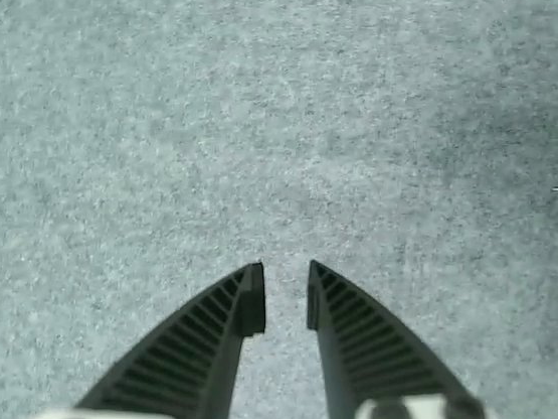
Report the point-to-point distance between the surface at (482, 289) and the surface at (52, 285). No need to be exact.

31 centimeters

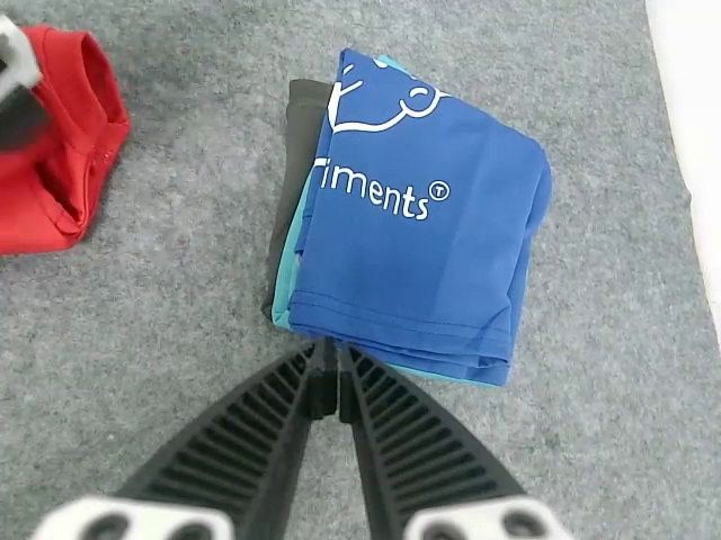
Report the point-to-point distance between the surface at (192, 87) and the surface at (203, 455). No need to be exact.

28 centimeters

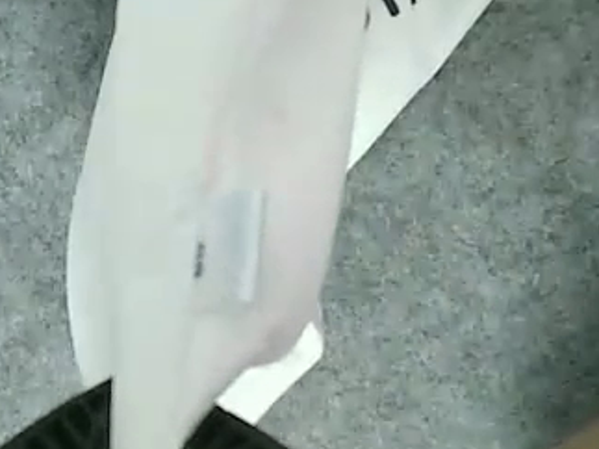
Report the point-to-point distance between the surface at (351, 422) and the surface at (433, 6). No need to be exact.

11 centimeters

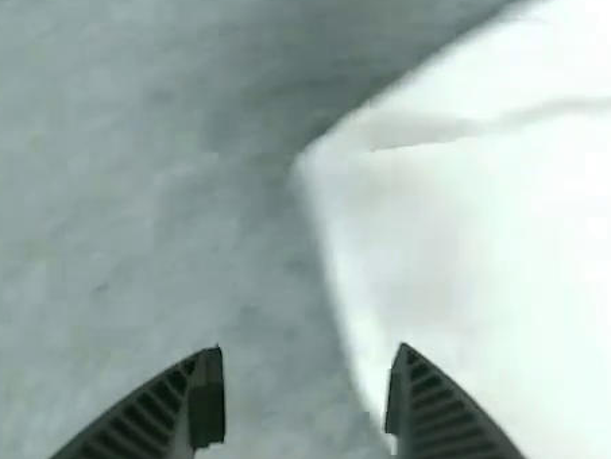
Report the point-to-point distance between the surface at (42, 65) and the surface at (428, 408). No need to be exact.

21 centimeters

